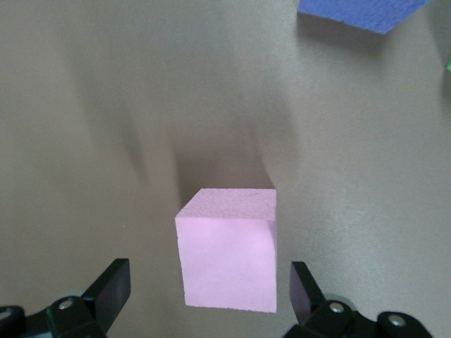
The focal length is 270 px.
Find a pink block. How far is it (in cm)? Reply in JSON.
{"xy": [227, 260], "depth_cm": 16.5}
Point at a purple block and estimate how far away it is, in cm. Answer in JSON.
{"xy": [359, 12], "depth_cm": 15.6}
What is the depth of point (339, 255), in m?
0.214
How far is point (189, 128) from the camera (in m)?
0.212
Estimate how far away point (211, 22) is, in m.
0.192
